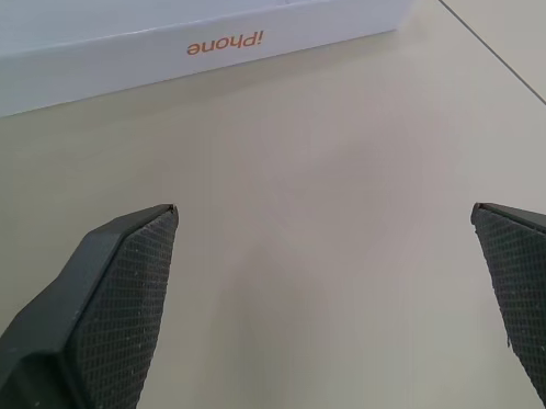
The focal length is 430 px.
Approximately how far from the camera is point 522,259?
0.080 metres

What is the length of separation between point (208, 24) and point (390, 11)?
95mm

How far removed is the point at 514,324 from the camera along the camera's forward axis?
84 mm

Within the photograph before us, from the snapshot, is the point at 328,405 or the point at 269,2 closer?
the point at 328,405

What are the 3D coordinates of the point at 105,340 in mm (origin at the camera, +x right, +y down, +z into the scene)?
(-25, 20, 66)

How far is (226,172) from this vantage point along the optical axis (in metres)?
0.158

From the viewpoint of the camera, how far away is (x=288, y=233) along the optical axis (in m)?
0.150

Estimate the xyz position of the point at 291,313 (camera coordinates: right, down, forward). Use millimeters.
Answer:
(6, 34, 137)

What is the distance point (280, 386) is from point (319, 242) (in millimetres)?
48

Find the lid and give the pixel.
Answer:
[162,4]

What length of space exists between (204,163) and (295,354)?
0.073m

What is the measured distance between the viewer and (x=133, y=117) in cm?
16.2

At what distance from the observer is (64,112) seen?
158 mm

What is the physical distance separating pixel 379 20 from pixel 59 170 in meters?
0.155

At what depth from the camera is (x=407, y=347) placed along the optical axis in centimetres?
13.9

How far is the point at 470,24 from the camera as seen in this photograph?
233 mm

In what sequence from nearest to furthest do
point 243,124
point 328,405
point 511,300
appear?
point 511,300 < point 328,405 < point 243,124

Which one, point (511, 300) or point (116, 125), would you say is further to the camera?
point (116, 125)
